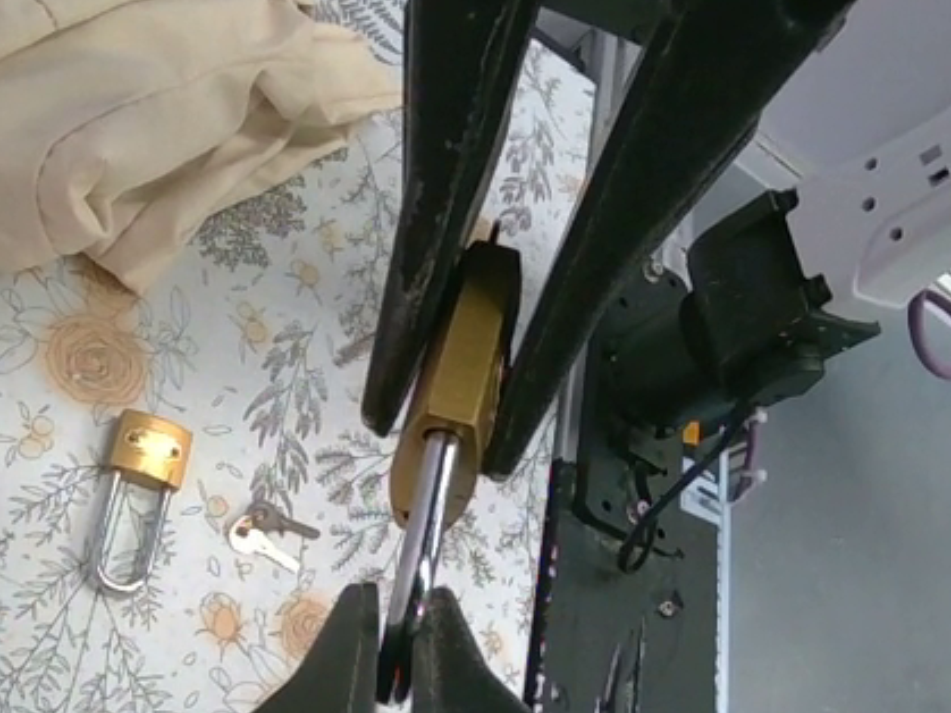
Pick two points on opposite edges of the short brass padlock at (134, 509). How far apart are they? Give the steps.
Actual size: about 7.1 cm
Edge pixels: (113, 591), (159, 417)
Size in the image = sqrt((159 - 113)^2 + (591 - 417)^2) = 180 px
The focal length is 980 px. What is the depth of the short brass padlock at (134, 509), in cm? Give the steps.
Depth = focal length * actual size / size in the image = 980 * 7.1 / 180 = 38.7 cm
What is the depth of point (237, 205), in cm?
46.8
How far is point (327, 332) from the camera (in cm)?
47.2
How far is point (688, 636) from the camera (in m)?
0.53
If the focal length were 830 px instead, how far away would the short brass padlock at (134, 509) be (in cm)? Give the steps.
Depth = focal length * actual size / size in the image = 830 * 7.1 / 180 = 32.7 cm
